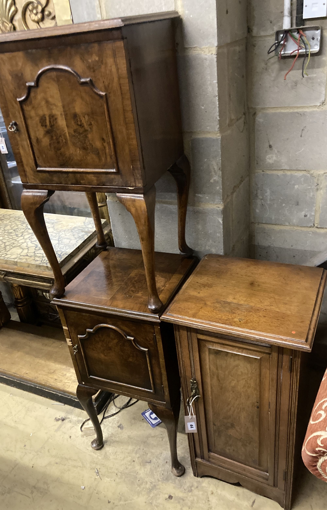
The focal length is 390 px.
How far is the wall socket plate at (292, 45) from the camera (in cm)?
133.5
